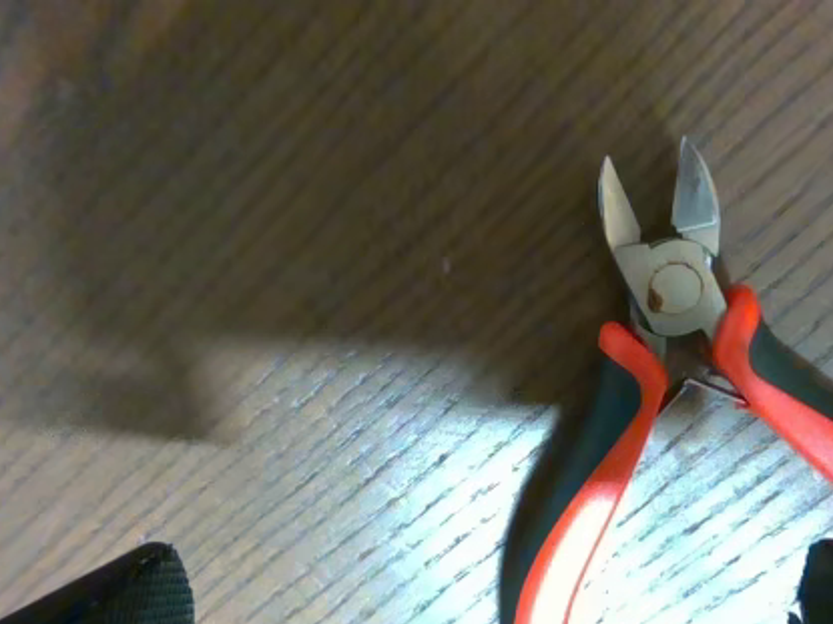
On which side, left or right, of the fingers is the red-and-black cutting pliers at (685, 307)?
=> Confirmed: right.
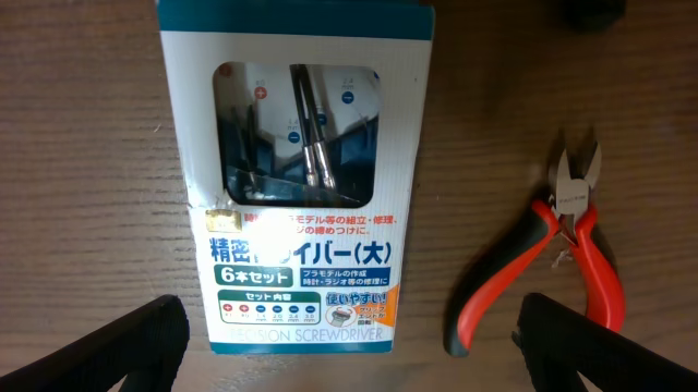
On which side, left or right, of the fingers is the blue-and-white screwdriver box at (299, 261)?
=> Confirmed: left.
